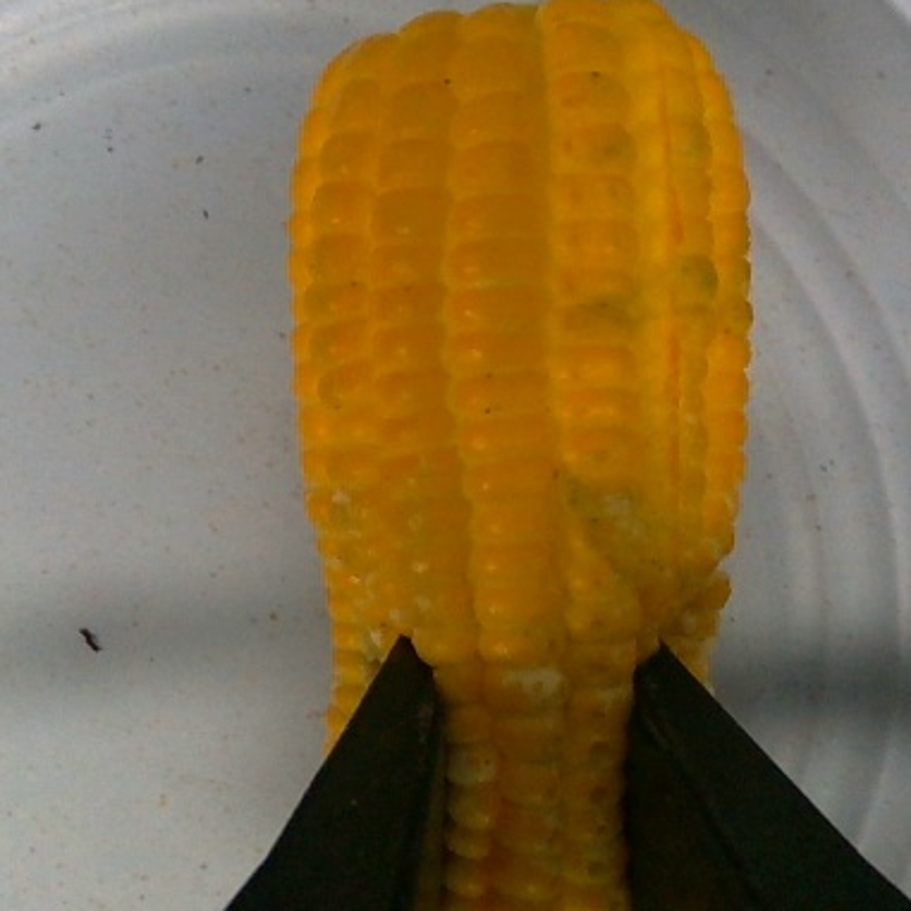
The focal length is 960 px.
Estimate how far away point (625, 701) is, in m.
0.086
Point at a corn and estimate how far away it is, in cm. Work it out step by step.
Location: (522, 190)
Edges: (306, 499), (737, 486)
Apparent size = sqrt((737 - 306)^2 + (499 - 486)^2) = 431 px
Physical size ≈ 4.3 cm
Distance from the camera = focal length * physical size / apparent size = 960 * 4.3 / 431 = 9.6 cm
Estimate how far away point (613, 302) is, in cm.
8.6
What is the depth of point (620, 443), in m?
0.086
